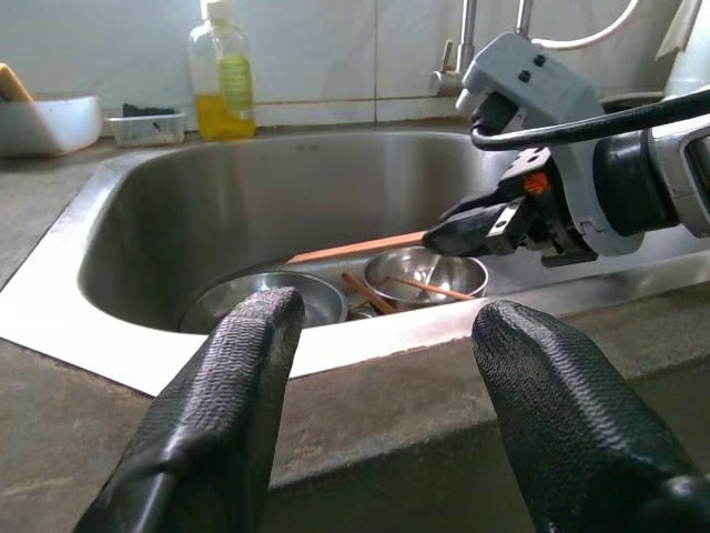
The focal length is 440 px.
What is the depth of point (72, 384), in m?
0.13
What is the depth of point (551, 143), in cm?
15.8
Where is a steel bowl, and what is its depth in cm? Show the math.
Pixel: (462, 274)
Edge pixels: (367, 284), (484, 266)
Span in the image = √((484 - 367)² + (284 - 266)²) = 118 px
True span ≈ 14.9 cm
Distance = focal length · true span / span in the image = 440 · 14.9 / 118 = 55.6 cm
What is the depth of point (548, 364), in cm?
7.3
